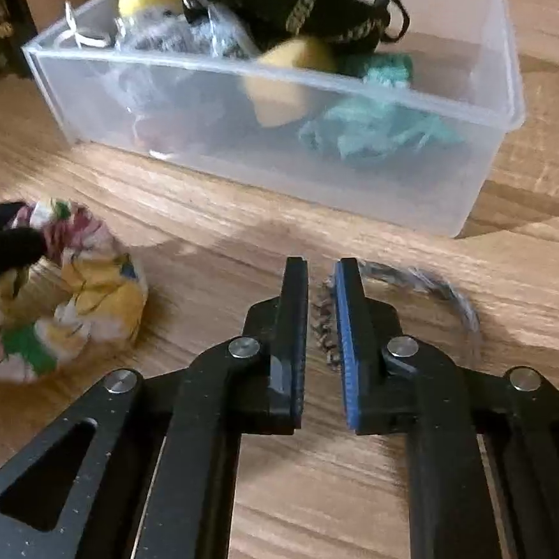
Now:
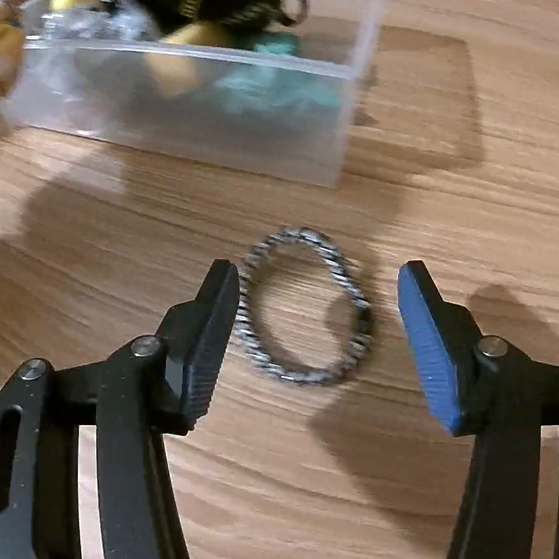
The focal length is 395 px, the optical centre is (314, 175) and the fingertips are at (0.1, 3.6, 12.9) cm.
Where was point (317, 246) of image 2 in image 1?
[446, 304]
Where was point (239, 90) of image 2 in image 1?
[353, 122]
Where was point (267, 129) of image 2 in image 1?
[384, 169]
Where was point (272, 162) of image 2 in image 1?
[386, 205]
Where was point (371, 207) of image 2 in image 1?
[494, 260]
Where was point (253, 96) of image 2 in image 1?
[367, 129]
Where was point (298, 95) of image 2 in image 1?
[417, 130]
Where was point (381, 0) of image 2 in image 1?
[508, 26]
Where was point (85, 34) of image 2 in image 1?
[164, 44]
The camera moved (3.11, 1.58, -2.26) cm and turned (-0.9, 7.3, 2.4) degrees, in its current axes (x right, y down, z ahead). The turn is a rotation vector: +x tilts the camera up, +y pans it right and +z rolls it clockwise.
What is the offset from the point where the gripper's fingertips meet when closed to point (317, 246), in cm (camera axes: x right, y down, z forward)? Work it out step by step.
Same point in image 1: (446, 304)
Lens distortion: too large to triangulate
Depth by eye ≈ 16.8 cm
Right of the camera = (x - centre x) × depth / focal length = (317 - 314) × 16.8 / 395 = 0.1 cm
Down from the camera = (y - centre y) × depth / focal length = (246 - 175) × 16.8 / 395 = 3.0 cm
From the fingertips = (right, down, depth) - fingertips = (0.1, 3.0, 16.8) - (0.1, 3.6, 12.9) = (0.0, -0.6, 3.9) cm
Between the fingers? no
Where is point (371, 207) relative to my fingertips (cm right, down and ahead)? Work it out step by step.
Same point in image 1: (494, 260)
Lens distortion: too large to triangulate
Depth by eye ≈ 18.6 cm
Right of the camera = (x - centre x) × depth / focal length = (371 - 314) × 18.6 / 395 = 2.7 cm
Down from the camera = (y - centre y) × depth / focal length = (207 - 175) × 18.6 / 395 = 1.5 cm
From the fingertips = (right, down, depth) - fingertips = (2.7, 1.5, 18.6) - (0.1, 3.6, 12.9) = (2.6, -2.1, 5.7) cm
Between the fingers? no
